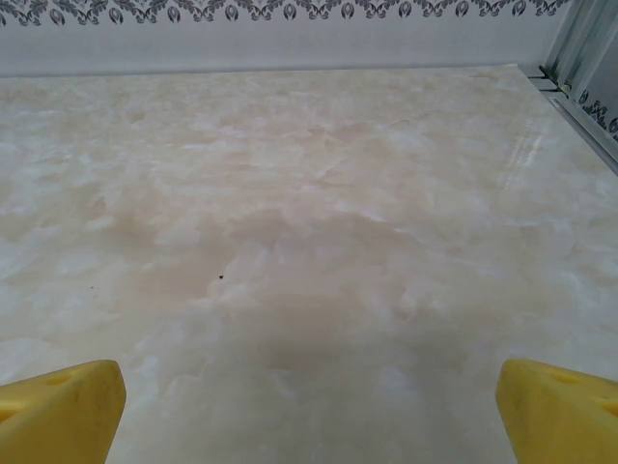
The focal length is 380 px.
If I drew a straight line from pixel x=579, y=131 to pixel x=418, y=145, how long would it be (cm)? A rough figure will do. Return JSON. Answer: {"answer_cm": 15}
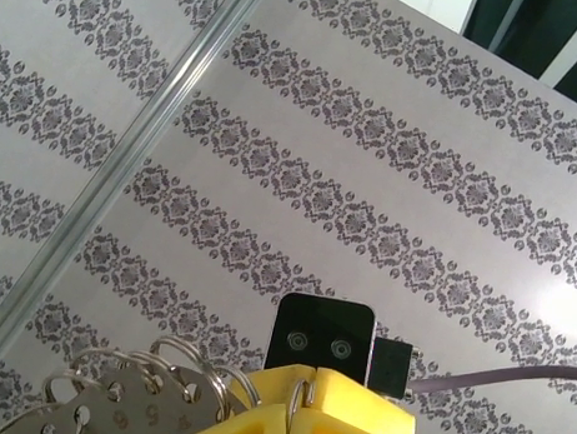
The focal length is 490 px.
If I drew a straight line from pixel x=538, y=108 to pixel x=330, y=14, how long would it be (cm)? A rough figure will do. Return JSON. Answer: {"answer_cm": 35}
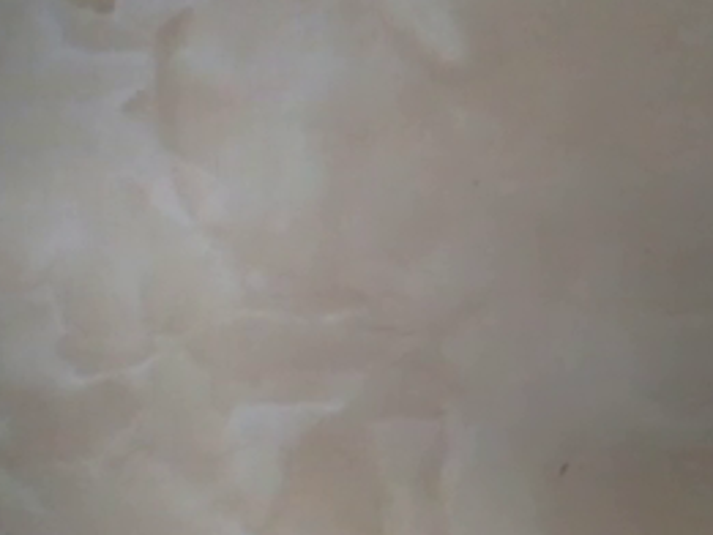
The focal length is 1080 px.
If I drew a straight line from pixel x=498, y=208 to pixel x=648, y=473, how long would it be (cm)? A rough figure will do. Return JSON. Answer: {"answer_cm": 4}
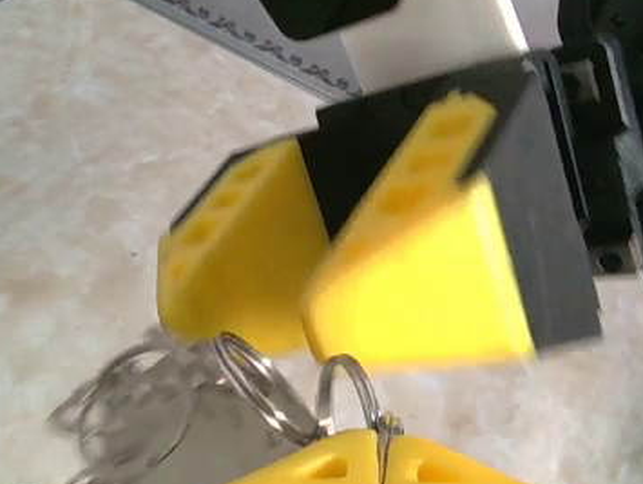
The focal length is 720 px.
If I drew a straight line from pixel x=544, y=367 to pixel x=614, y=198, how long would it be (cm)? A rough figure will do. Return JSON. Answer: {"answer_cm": 44}
